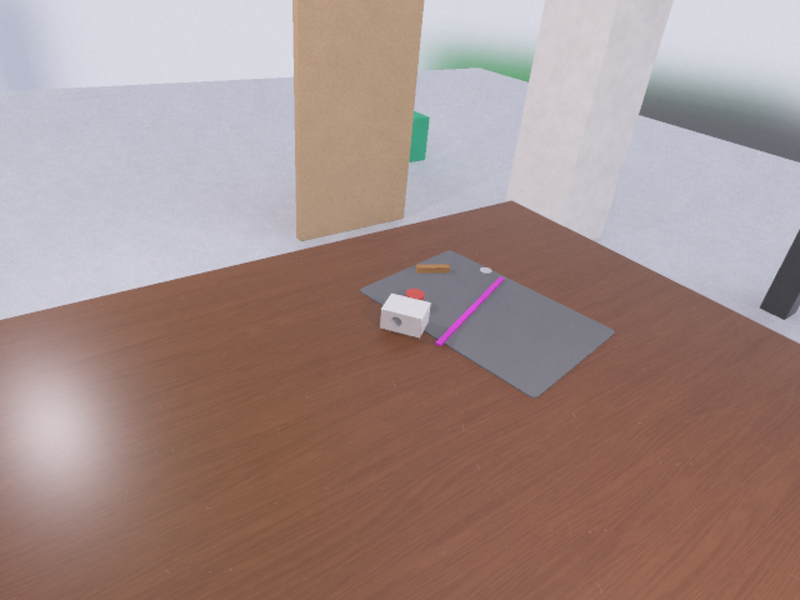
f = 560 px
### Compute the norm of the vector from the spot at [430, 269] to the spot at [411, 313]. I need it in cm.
20.4 cm

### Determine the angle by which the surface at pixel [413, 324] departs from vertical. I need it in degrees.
1°

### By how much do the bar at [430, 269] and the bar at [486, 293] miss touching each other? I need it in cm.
8.6 cm

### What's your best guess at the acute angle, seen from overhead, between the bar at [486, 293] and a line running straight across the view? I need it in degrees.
59°

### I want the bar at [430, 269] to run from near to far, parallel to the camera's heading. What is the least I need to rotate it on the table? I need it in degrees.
78°

